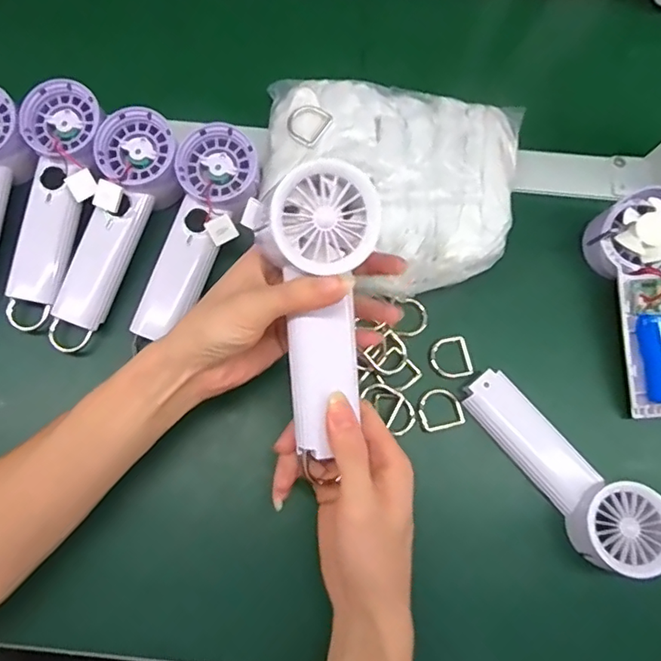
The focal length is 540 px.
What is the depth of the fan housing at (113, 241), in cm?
43.0
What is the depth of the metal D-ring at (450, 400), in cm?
42.5
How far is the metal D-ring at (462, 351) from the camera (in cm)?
43.4
